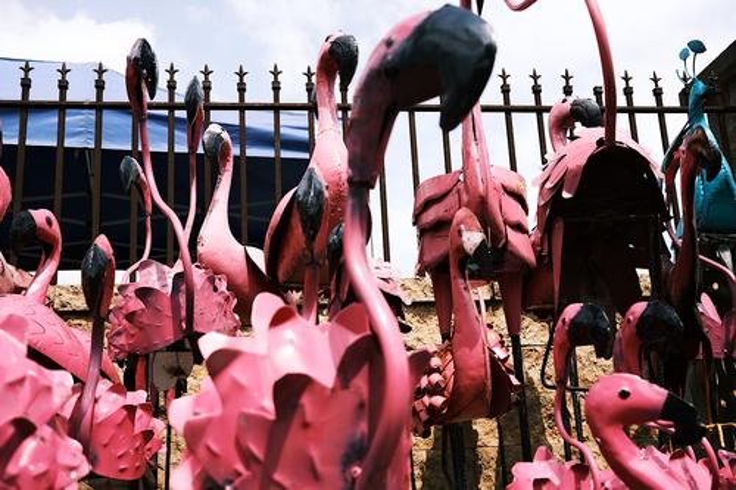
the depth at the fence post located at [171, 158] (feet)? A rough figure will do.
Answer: 13
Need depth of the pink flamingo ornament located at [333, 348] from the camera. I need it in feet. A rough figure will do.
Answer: 5
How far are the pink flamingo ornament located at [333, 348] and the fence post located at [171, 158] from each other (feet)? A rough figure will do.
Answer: 9
